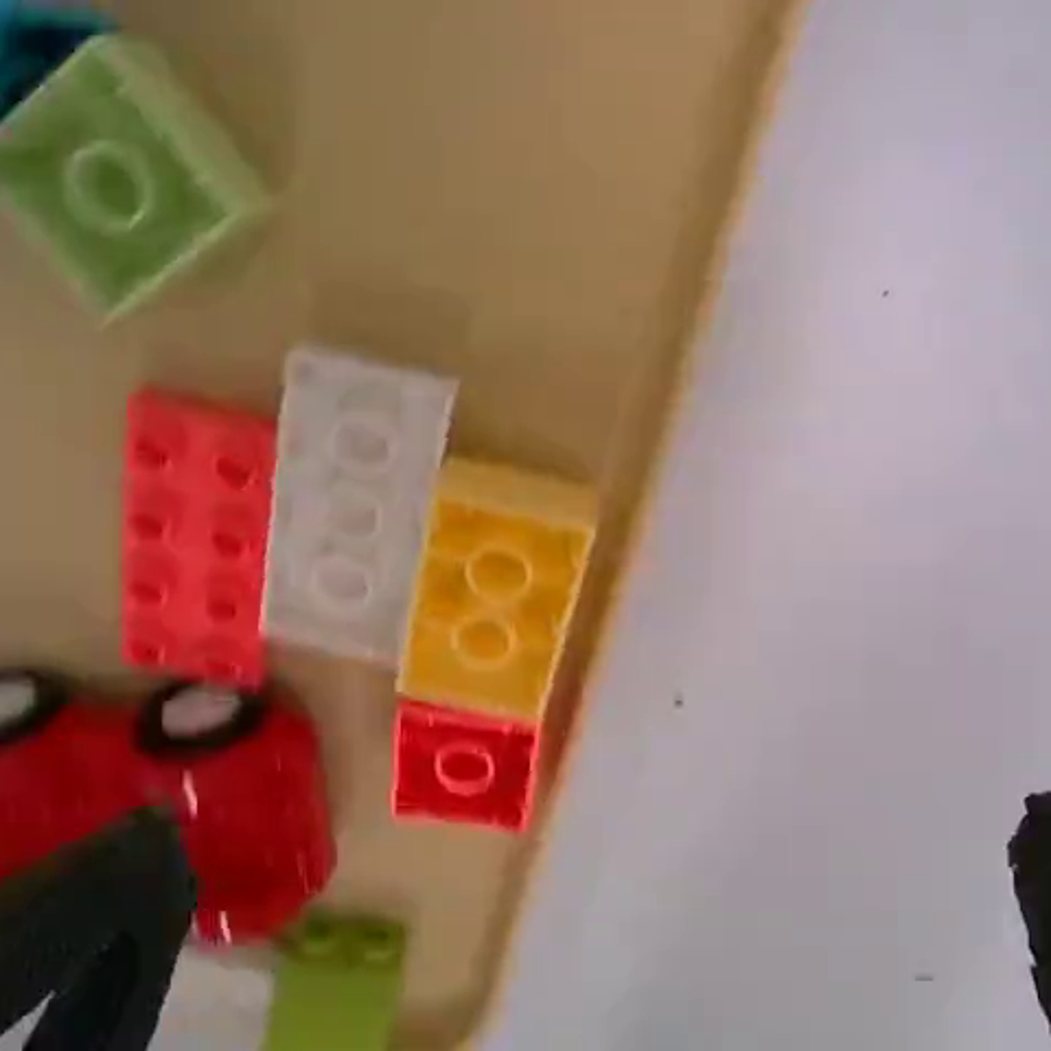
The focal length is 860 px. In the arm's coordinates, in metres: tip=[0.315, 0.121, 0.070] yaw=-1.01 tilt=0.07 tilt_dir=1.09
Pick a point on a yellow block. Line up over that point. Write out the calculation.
Yellow block: pixel (487, 581)
Spot straight below the gripper: (618, 526)
Offset right in the image ≈ -0.025 m
Offset up in the image ≈ -0.002 m
Image right, in the arm's axes = (cos(yaw), sin(yaw)) = (cos(-1.01), sin(-1.01)) = (0.532, -0.847)
Image up, in the arm's axes = (-sin(yaw), cos(yaw)) = (0.847, 0.532)
Move = offset right × image right + offset up × image up = -0.025 × (0.532, -0.847) + (-0.002) × (0.847, 0.532) = (-0.015, 0.020) m
Goal = tip + move = (0.315, 0.121) + (-0.015, 0.020) = (0.300, 0.141) m
Length of the move = √((-0.015)² + 0.020²) = 0.025 m
Lined up before the move (within 0.02 m)? 0.025 ≥ 0.02, so no
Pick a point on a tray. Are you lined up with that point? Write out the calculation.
Tray: pixel (541, 329)
Spot straight below the gripper: (618, 526)
Offset right in the image ≈ -0.014 m
Offset up in the image ≈ 0.041 m
Image right, in the arm's axes = (cos(yaw), sin(yaw)) = (cos(-1.01), sin(-1.01)) = (0.532, -0.847)
Image up, in the arm's axes = (-sin(yaw), cos(yaw)) = (0.847, 0.532)
Move = offset right × image right + offset up × image up = -0.014 × (0.532, -0.847) + 0.041 × (0.847, 0.532) = (0.027, 0.034) m
Goal = tip + move = (0.315, 0.121) + (0.027, 0.034) = (0.342, 0.155) m
Length of the move = √(0.027² + 0.034²) = 0.043 m
Lined up (within 0.02 m)? 0.043 ≥ 0.02, so no
